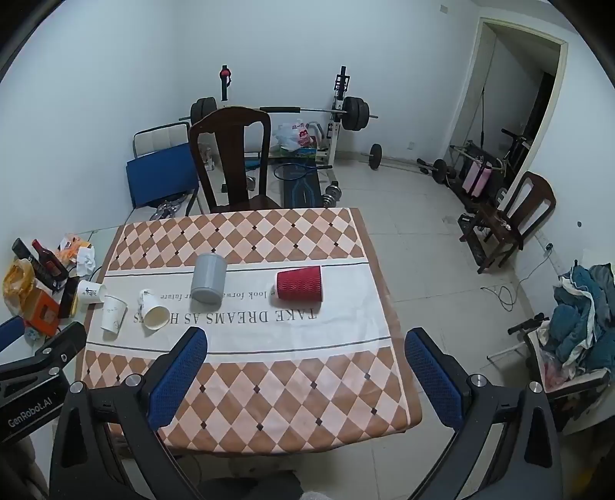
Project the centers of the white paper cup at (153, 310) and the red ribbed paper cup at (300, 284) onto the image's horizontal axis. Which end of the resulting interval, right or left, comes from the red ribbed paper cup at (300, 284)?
right

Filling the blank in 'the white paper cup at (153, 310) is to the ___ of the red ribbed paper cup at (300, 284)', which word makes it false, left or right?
right

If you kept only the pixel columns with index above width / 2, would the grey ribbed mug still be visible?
no

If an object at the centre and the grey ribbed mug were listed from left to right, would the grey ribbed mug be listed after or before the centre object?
before

